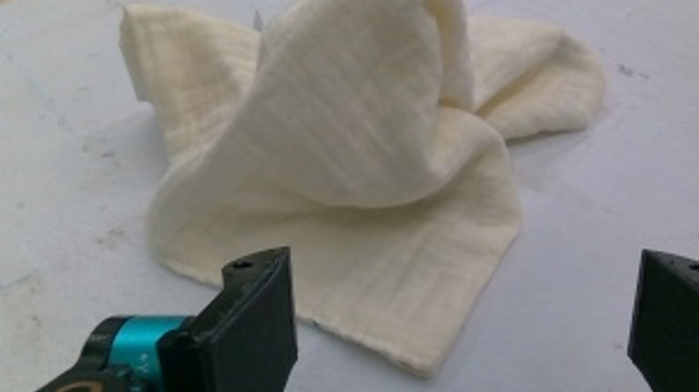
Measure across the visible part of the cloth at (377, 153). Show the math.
Real span ≈ 17.9 cm
Endpoints: (120, 44), (519, 213)
Span in pixels = √((519 − 120)² + (213 − 44)²) = 433 px
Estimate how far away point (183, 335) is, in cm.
6.7
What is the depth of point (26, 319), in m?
0.171
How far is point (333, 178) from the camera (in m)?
0.160
